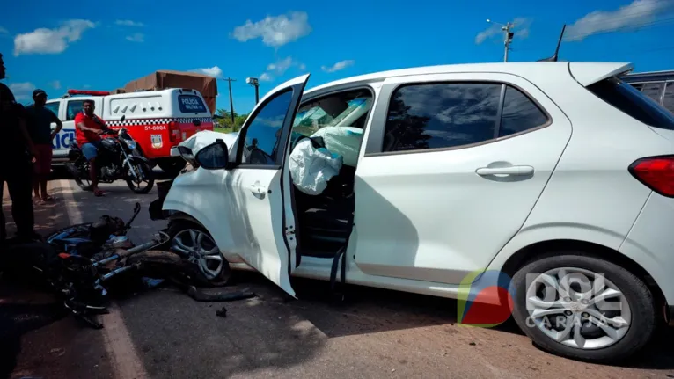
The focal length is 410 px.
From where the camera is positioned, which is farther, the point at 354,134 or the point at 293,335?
the point at 354,134

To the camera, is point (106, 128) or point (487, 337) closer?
point (487, 337)

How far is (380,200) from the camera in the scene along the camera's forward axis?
8.73 feet

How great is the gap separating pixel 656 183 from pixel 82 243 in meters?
4.10

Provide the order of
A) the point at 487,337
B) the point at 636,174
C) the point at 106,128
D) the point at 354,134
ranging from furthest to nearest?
the point at 106,128 → the point at 354,134 → the point at 487,337 → the point at 636,174

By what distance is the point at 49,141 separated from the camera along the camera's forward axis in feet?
21.7

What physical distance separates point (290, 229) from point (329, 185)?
767 mm

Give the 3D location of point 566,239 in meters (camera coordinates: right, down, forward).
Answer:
(1.24, 0.27, 2.24)

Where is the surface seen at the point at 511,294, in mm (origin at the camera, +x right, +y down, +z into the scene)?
(1031, 618, 2447)

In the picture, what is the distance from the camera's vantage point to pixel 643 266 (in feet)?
6.77

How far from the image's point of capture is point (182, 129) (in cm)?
984

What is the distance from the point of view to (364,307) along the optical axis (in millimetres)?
3148

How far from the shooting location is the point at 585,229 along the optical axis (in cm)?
215

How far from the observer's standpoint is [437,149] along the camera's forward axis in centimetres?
254

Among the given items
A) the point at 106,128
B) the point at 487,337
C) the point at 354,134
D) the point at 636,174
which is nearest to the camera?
the point at 636,174

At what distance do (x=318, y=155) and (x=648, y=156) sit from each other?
2.02 meters

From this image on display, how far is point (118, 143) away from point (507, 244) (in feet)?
25.6

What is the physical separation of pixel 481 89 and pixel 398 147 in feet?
2.02

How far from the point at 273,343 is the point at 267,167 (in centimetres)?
116

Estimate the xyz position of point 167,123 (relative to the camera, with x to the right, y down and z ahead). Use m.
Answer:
(-3.94, -1.54, 9.64)

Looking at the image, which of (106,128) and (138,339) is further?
(106,128)

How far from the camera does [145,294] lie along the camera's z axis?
11.3ft

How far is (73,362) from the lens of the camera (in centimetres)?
244
